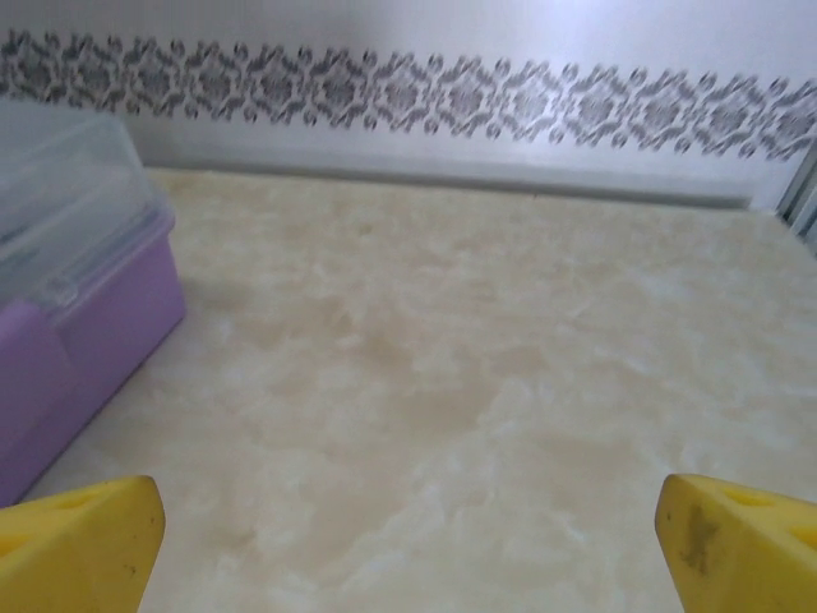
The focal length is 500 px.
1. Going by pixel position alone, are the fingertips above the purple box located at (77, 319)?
No.
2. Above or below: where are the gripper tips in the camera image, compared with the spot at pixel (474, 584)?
Above.
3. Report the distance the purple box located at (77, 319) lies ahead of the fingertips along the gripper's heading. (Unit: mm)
134
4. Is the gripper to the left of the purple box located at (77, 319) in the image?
No.
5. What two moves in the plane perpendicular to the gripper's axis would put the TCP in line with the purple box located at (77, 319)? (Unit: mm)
151 left and 29 down
